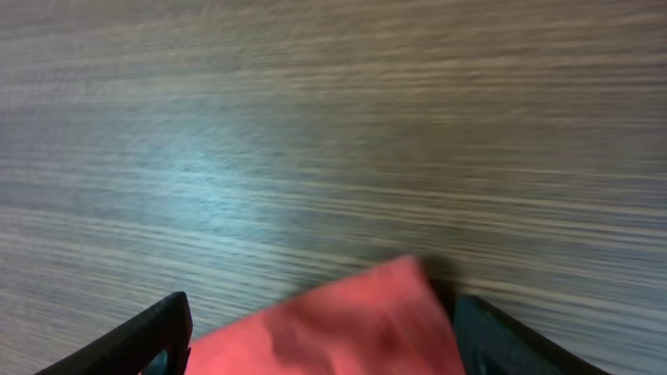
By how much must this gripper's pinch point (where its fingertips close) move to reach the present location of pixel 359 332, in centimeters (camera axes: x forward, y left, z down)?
(1.7, -1.0, 1.4)

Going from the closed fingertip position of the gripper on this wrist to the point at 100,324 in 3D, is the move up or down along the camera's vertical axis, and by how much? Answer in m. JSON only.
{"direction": "down", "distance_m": 0.025}

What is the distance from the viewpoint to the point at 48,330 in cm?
15.4

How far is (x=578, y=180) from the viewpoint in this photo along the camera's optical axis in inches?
3.90

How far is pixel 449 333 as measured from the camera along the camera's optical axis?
0.103 m

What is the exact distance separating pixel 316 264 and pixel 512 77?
0.090 metres

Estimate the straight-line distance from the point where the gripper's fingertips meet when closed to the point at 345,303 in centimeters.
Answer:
2.1

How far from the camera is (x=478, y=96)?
11.0 cm

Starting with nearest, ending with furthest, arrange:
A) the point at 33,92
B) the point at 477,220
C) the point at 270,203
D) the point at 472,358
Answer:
the point at 472,358, the point at 477,220, the point at 270,203, the point at 33,92

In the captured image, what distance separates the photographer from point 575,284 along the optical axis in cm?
9.6

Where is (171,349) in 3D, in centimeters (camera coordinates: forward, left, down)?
(8.3, 3.9, 4.0)

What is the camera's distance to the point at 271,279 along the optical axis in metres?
0.124

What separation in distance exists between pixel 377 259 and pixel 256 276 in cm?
4.6

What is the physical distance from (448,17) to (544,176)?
0.062 meters

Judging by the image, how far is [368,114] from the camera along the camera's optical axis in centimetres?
12.0

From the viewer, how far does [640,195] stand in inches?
3.72

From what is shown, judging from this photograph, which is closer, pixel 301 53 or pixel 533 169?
pixel 533 169

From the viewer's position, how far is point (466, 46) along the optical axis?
0.113 m

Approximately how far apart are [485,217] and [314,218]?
5.7cm

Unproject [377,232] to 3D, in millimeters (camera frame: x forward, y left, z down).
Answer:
(115, -16, 16)

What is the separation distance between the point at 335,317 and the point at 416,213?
0.045m

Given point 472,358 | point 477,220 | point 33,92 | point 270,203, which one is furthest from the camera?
point 33,92

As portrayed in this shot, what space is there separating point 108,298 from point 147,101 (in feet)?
0.289

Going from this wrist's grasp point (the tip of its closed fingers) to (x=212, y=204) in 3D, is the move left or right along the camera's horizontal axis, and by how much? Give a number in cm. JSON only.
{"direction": "left", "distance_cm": 4.7}

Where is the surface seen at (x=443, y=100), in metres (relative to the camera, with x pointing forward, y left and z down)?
(0.113, -0.038, -0.029)

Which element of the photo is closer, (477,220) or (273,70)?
(477,220)
